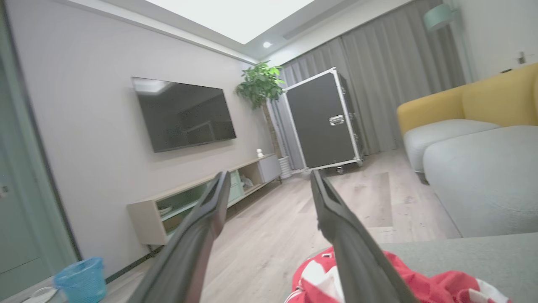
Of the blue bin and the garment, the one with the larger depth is the blue bin.
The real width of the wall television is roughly seventy-three centimetres.
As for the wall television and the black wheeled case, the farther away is the black wheeled case.
